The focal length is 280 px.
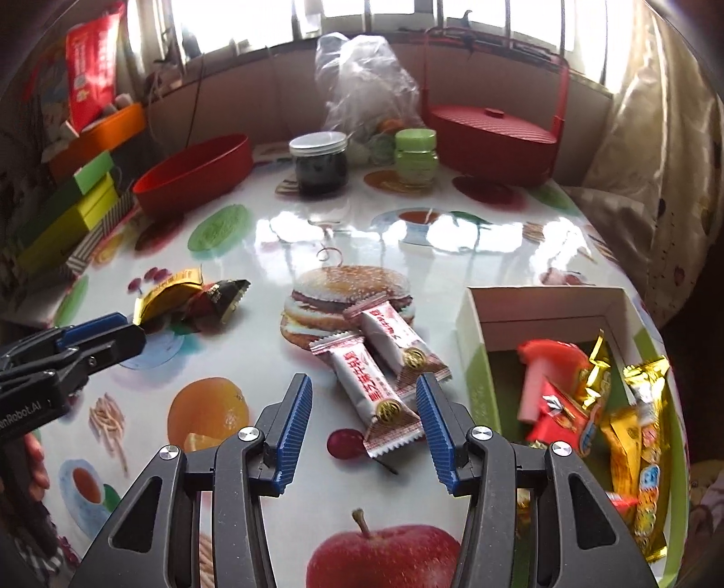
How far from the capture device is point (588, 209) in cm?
41.2

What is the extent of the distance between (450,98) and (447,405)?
1.812 ft

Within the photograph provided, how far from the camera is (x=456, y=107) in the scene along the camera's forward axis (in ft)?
1.139

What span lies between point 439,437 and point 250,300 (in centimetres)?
17.9

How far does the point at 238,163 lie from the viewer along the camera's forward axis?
34.7 centimetres

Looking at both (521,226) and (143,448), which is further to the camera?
(521,226)

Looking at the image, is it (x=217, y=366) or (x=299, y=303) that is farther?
(x=299, y=303)

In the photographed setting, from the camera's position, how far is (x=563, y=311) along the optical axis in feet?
0.548

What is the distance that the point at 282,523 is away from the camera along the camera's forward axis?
0.363 feet

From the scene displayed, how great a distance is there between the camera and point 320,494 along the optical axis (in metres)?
0.122

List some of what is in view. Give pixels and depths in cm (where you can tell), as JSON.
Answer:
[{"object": "white-and-green box", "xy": [475, 362], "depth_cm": 13.8}, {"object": "red lidded basket", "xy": [496, 131], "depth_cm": 27.5}, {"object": "clear plastic bag", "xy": [362, 77]}, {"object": "green jar", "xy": [414, 156], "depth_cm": 28.9}, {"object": "white lid", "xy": [318, 141], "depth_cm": 28.4}]

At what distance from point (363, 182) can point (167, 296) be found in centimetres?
25.7

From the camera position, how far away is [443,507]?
0.113 m

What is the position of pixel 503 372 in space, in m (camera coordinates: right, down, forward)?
(0.089, 0.041, 0.155)

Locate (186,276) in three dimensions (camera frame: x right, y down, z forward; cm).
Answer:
(-15.2, -2.8, 20.8)

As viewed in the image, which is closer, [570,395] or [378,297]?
[570,395]

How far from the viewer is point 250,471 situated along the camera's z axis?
0.064 m
